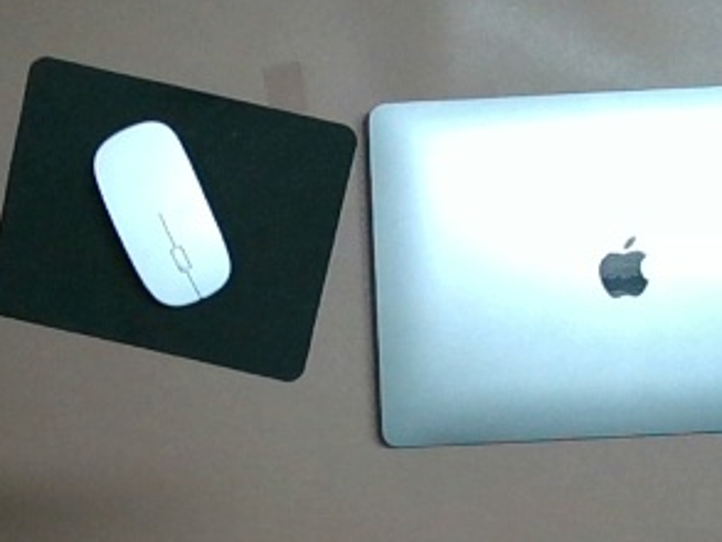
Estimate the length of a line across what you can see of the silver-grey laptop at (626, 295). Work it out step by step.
Actual size ≈ 20.9 cm
Opposite edges: (616, 94), (633, 433)
Size in the image = √((633 - 616)² + (433 - 94)²) = 339 px
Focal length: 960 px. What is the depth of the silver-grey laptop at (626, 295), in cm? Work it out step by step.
Distance from the camera = focal length × actual size / size in the image = 960 × 20.9 / 339 = 59.2 cm
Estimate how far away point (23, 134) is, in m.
0.590
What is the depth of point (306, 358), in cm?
60.6
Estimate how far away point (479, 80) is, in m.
0.581
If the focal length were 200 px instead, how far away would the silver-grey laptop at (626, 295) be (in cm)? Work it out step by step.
Distance from the camera = focal length × actual size / size in the image = 200 × 20.9 / 339 = 12.3 cm
